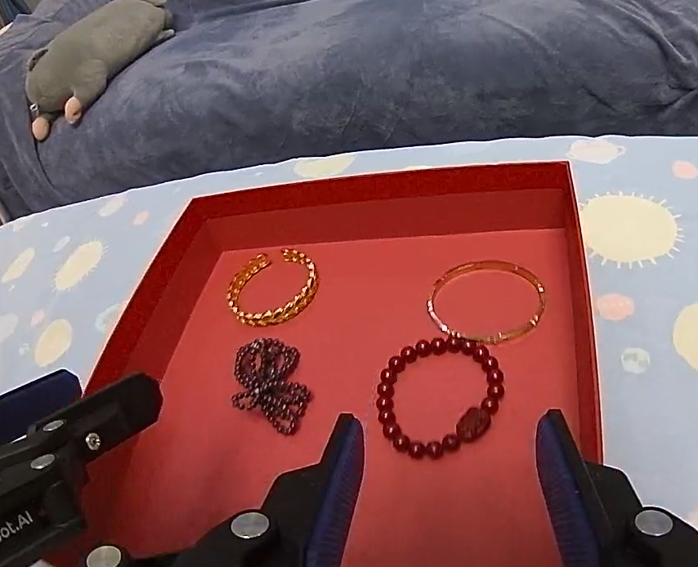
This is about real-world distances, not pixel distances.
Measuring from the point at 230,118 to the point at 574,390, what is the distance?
789mm

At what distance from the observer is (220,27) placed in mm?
1076

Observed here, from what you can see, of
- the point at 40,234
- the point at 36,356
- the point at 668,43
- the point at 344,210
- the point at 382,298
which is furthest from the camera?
the point at 668,43

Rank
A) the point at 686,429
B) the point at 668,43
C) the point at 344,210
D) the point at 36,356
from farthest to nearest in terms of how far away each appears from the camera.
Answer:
the point at 668,43, the point at 36,356, the point at 344,210, the point at 686,429

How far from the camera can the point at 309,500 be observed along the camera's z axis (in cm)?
9.0

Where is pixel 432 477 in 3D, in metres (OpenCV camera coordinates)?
(0.034, 0.083, 0.204)

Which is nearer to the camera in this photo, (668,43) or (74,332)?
(74,332)

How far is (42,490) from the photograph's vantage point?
0.099 m

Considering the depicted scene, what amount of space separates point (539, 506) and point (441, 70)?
681 millimetres

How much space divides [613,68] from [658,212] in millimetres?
502

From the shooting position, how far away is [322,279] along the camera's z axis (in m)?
0.308

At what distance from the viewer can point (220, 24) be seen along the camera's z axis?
3.605 feet

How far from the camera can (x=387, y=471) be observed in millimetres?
213

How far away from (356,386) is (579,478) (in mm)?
171

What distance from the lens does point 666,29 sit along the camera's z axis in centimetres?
58.8

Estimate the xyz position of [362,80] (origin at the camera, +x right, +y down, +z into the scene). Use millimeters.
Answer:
(12, -319, 756)

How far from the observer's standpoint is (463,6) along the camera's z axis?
0.724m

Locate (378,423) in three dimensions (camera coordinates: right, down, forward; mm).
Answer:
(12, 65, 231)

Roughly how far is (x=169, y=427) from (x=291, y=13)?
3.157 ft

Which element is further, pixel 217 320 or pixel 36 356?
pixel 36 356

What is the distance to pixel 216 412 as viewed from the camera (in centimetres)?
26.4

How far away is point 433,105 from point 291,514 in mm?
746

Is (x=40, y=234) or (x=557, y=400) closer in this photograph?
(x=557, y=400)
